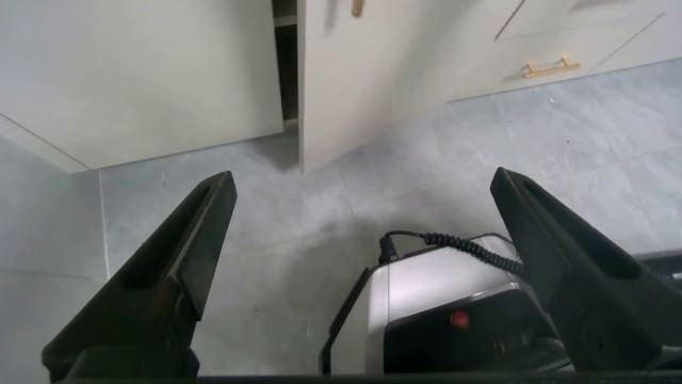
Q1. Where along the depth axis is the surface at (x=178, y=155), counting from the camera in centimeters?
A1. 75.1

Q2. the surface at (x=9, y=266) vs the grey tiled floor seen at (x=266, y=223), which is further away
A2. grey tiled floor seen at (x=266, y=223)

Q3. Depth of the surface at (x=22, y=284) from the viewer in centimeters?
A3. 48.6

